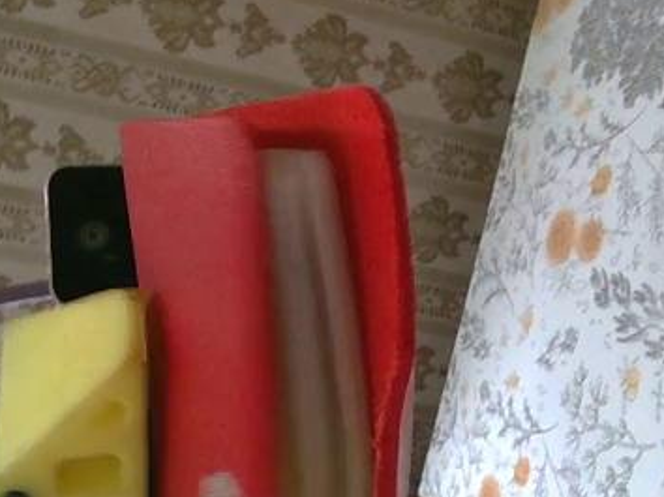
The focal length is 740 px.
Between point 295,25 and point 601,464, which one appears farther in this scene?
point 295,25

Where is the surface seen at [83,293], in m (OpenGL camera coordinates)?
(-0.067, -0.012, -0.203)

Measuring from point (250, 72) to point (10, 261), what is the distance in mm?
273

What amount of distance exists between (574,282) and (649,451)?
0.136 metres

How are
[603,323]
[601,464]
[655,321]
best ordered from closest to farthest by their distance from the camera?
[655,321], [601,464], [603,323]

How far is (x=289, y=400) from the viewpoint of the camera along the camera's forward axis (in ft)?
0.366

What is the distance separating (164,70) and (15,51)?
0.123 metres

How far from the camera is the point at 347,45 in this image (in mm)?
681

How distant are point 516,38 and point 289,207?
2.123 feet

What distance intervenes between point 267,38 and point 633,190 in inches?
14.75

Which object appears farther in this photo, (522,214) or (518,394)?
(522,214)

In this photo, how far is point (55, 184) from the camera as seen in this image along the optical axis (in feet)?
0.691

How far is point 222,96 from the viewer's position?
26.50 inches

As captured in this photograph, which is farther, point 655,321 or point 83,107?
point 83,107

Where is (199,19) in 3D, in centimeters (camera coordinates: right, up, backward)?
(-11.6, 20.2, -65.9)

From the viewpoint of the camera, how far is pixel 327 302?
0.112 m

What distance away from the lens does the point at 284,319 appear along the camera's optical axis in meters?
0.112

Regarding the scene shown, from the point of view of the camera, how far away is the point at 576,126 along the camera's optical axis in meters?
0.509

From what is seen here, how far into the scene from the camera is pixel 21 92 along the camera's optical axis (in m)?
0.649

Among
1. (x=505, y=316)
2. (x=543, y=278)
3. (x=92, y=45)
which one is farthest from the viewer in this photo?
(x=92, y=45)

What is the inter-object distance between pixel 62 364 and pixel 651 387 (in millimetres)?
329

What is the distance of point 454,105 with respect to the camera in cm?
70.4

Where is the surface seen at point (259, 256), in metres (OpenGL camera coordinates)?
(-0.011, -0.001, -0.111)
